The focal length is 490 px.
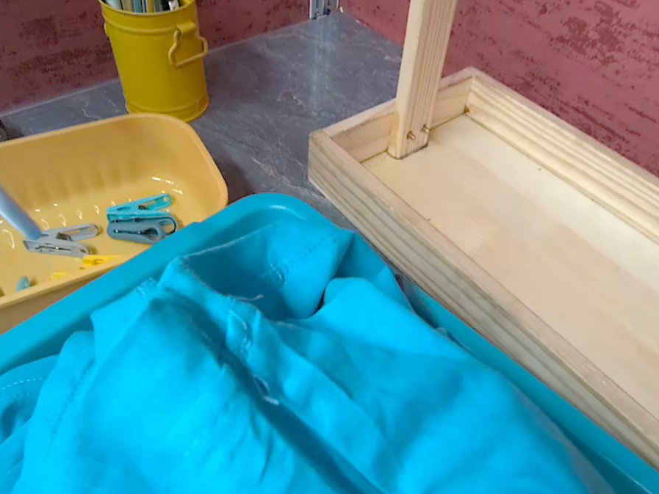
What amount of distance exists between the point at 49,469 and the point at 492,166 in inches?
18.96

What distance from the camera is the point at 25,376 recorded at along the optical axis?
0.779 feet

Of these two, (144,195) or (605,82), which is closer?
(144,195)

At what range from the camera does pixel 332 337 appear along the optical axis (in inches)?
5.95

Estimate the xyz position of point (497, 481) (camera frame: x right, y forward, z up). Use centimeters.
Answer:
(3.9, 11.1, -5.1)

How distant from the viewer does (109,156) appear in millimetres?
462

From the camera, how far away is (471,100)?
584mm

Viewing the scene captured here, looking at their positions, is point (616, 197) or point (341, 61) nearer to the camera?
point (616, 197)

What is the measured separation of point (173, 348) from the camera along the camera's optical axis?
140 millimetres

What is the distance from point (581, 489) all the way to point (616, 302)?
0.37 meters

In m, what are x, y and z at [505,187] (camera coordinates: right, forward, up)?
(0.185, 0.515, 0.057)

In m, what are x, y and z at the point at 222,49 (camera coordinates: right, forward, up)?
(-0.142, 0.680, 0.245)

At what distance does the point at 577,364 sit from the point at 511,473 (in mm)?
250

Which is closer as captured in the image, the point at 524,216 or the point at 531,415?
the point at 531,415

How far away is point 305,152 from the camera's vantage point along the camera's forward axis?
0.55m

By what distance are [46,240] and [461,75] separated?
44.7 cm

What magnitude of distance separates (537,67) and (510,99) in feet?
0.25

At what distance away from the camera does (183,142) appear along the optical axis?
455 mm

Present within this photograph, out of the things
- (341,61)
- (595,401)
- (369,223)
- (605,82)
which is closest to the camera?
(595,401)

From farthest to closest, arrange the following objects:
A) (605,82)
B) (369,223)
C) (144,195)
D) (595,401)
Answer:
(605,82), (144,195), (369,223), (595,401)

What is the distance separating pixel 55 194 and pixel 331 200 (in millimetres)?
251

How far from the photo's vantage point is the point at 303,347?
0.14 m

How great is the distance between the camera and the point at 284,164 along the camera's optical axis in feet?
1.74
